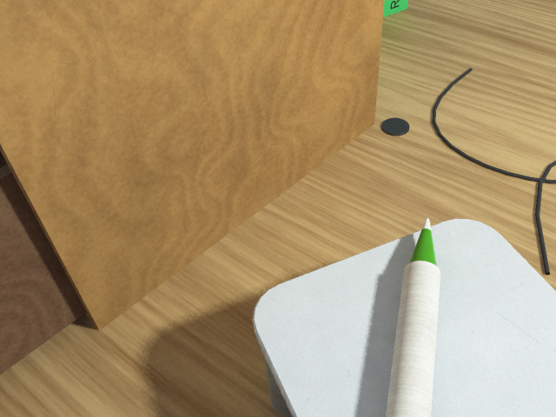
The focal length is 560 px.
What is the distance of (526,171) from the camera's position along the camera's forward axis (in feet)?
1.464

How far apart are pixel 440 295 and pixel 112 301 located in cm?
20.6

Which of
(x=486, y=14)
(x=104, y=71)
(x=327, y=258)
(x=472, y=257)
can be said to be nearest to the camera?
(x=104, y=71)

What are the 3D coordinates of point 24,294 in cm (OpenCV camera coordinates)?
(-14.7, 5.0, 32.3)

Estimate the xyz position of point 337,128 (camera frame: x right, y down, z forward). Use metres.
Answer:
(0.049, -0.066, 0.458)

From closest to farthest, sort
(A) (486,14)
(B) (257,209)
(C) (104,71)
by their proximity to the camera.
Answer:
(C) (104,71) < (B) (257,209) < (A) (486,14)

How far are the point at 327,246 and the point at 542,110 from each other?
251 mm

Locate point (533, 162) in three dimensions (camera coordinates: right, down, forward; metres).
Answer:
(0.208, -0.037, 0.453)

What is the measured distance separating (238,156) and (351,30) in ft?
0.415

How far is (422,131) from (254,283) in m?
0.214

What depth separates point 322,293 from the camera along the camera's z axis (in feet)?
0.939

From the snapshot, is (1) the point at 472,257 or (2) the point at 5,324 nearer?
(1) the point at 472,257

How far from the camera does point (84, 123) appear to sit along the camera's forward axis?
0.921 ft

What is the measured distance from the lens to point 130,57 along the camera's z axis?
0.282m

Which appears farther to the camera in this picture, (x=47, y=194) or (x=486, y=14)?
(x=486, y=14)

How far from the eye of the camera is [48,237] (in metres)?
0.304

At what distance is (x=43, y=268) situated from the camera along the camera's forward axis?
32.3 centimetres

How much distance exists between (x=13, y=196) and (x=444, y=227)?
9.10 inches

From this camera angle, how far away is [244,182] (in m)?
0.402

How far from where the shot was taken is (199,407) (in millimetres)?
324

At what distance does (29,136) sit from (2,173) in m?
0.032

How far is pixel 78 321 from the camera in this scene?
1.219ft
